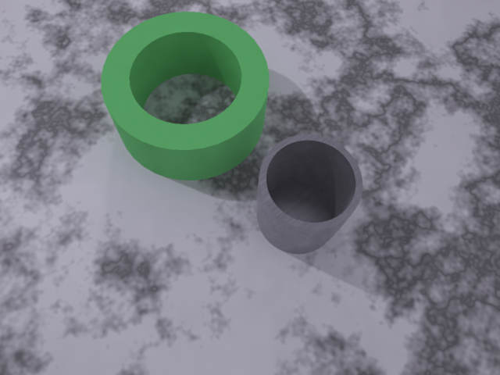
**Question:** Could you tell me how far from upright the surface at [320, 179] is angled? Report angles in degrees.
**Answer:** 3

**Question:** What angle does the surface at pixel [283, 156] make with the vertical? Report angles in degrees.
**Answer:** 1

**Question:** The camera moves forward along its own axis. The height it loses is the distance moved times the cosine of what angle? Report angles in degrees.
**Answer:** 23

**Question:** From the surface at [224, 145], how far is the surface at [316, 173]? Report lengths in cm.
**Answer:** 6.7

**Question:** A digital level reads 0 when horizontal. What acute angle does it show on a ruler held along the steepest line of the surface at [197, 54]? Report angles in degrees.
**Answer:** 90

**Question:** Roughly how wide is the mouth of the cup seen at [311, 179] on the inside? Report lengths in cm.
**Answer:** 5.2

